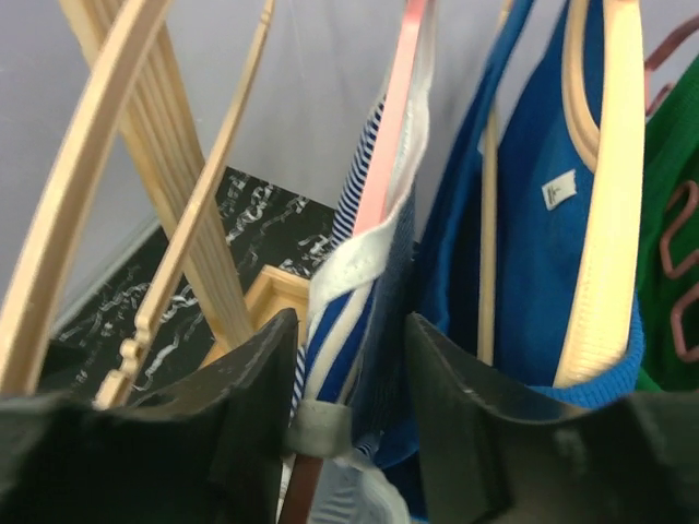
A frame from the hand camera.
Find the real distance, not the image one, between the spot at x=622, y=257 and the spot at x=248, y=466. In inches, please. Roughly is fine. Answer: 4 in
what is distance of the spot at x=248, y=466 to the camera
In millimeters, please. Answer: 79 mm
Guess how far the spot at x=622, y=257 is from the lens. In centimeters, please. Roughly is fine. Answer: 12 cm
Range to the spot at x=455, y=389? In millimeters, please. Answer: 81 mm
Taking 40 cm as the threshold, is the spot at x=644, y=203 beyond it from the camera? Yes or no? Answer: no
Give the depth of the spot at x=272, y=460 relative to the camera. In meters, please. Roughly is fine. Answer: 0.10 m
